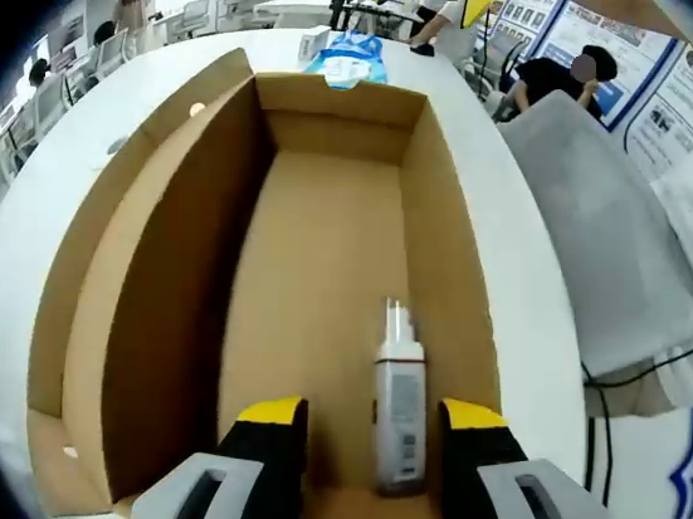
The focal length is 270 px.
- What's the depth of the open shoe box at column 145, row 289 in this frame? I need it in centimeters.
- about 9.7 cm
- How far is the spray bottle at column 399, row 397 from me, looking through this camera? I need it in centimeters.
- about 12.8 cm
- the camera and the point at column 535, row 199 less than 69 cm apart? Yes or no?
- yes
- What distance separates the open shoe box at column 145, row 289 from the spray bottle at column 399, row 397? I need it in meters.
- about 0.141 m
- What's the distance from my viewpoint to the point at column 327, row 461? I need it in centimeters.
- about 12.9 cm
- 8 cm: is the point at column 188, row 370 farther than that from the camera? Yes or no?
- yes
